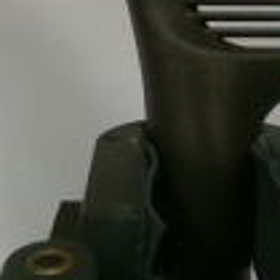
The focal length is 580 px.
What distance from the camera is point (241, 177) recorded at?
0.265 ft

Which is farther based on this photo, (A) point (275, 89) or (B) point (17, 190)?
(B) point (17, 190)

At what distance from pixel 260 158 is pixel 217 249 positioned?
0.014 m

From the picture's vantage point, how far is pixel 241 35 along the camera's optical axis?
7.8 centimetres

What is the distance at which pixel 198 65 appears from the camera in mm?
76

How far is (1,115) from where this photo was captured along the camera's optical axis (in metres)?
0.180

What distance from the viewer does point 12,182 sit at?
17.2 cm

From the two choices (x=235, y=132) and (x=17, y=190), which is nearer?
(x=235, y=132)

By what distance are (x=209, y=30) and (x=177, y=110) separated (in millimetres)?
11

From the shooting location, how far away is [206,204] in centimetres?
8.0

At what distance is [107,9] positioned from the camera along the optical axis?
0.199 meters

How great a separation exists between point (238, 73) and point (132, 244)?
0.027m

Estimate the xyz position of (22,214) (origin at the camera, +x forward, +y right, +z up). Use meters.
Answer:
(0.169, -0.034, -0.022)

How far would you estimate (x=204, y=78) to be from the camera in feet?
0.251

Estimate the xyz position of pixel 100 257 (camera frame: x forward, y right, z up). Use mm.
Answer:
(68, -5, -14)
